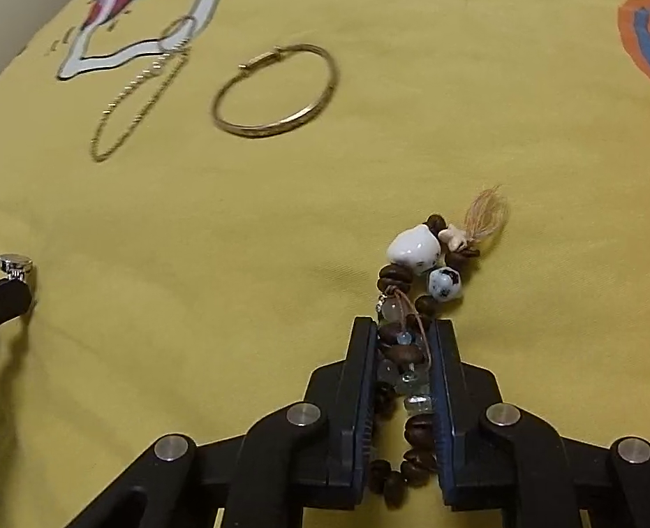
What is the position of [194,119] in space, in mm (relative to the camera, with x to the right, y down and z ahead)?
(-73, -76, 219)

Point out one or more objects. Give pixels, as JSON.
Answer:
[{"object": "bangle", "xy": [276, 90]}, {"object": "chain", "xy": [133, 107]}, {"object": "brown beaded bracelet", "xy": [416, 295]}]

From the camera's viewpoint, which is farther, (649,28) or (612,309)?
(649,28)

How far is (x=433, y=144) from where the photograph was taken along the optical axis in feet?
0.517

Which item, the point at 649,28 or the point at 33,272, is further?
the point at 33,272

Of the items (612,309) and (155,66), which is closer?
(612,309)

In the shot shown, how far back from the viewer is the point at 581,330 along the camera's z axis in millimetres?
108

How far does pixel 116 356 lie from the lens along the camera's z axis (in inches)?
6.35

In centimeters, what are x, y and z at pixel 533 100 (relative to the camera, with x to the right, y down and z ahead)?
(8.4, -6.7, 15.3)

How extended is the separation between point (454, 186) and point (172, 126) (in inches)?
6.33

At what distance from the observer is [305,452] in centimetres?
7.1

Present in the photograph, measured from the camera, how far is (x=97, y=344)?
16.8 cm

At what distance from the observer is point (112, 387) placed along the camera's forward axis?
0.508 ft

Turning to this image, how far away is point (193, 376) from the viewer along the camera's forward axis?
0.474ft

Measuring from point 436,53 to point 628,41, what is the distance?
0.102 meters

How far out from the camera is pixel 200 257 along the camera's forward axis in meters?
0.169

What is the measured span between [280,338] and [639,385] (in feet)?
0.366

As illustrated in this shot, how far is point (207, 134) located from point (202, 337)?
0.353ft
